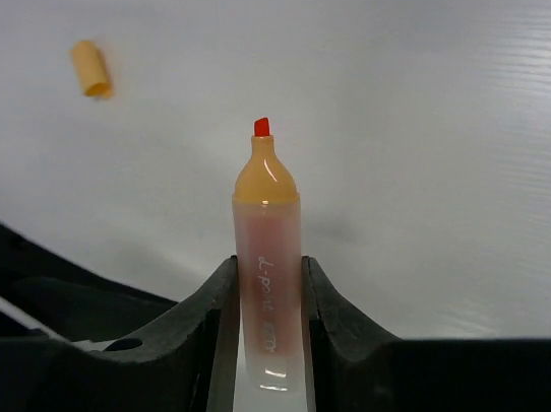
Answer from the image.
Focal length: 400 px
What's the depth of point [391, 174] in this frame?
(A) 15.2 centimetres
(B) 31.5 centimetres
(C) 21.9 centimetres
(C)
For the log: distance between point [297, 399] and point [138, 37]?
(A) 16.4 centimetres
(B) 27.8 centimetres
(B)
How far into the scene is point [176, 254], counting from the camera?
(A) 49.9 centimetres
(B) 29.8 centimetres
(B)
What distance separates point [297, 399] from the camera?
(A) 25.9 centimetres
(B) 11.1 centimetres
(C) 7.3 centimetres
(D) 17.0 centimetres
(A)
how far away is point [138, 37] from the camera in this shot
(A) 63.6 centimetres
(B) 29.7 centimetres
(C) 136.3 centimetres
(B)
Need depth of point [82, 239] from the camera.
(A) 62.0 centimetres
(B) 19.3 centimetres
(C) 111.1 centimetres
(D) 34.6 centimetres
(D)
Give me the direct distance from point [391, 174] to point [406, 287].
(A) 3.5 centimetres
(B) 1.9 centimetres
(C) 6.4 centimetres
(C)
